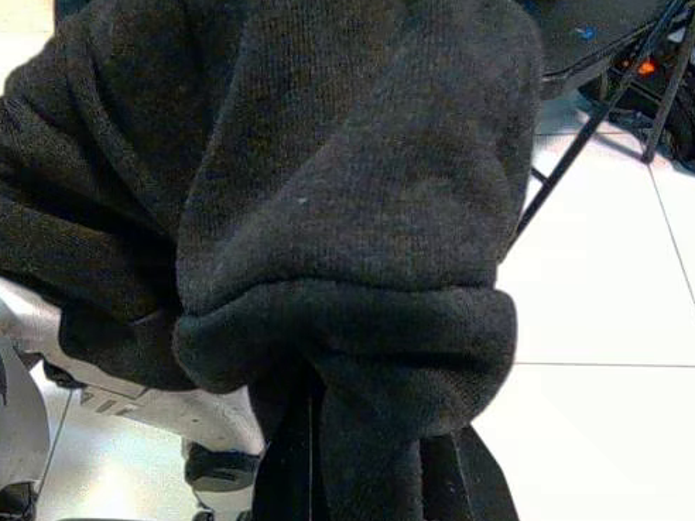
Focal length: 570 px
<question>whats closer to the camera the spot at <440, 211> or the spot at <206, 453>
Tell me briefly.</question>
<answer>The spot at <440, 211>, it seems.</answer>
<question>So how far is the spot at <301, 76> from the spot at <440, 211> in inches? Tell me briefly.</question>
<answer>Just about 1.5 in.</answer>
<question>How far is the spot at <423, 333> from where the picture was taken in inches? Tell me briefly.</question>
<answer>It's 2.4 in away.</answer>
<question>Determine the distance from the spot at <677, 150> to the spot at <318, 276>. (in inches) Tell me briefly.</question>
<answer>Close to 46.9 in.</answer>
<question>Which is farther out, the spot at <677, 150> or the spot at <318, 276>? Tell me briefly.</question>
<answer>I think the spot at <677, 150>.</answer>
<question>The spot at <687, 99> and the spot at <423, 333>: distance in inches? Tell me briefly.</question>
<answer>Roughly 46.9 in in a straight line.</answer>
